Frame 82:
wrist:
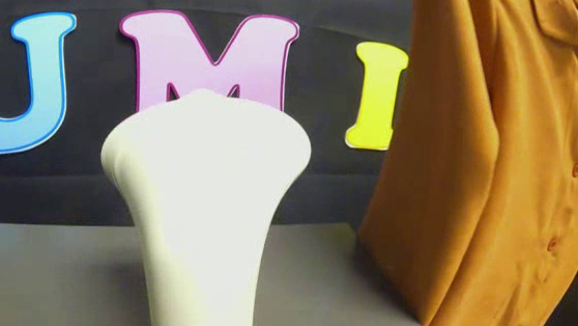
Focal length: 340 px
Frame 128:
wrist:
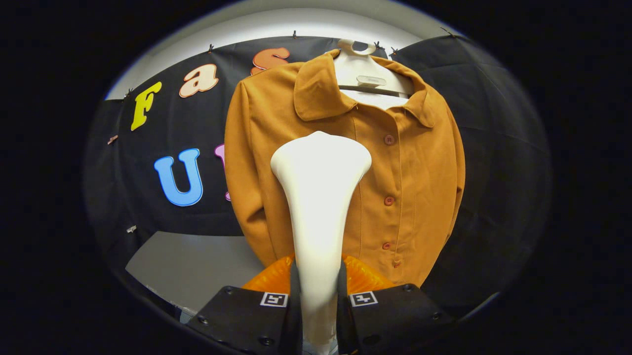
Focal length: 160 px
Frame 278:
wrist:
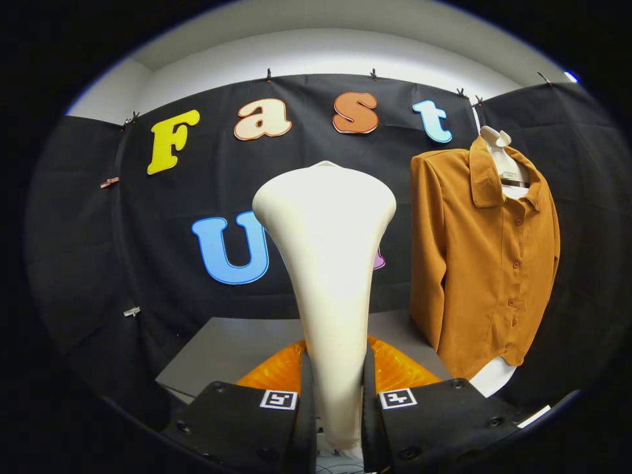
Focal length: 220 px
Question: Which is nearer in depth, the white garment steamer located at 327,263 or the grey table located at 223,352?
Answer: the white garment steamer

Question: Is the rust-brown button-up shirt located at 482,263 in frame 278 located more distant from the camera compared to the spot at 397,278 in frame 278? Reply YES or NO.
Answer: NO

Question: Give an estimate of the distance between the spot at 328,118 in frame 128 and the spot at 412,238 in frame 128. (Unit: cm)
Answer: 26.2 cm

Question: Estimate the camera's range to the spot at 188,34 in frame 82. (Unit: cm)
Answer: 57.0 cm

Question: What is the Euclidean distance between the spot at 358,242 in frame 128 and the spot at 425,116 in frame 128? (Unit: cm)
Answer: 25.4 cm

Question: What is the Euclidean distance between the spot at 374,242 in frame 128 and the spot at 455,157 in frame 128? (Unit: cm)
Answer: 23.4 cm

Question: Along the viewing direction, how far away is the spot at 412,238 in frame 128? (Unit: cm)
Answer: 23.7 cm

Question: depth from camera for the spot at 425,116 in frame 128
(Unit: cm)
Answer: 19.3 cm

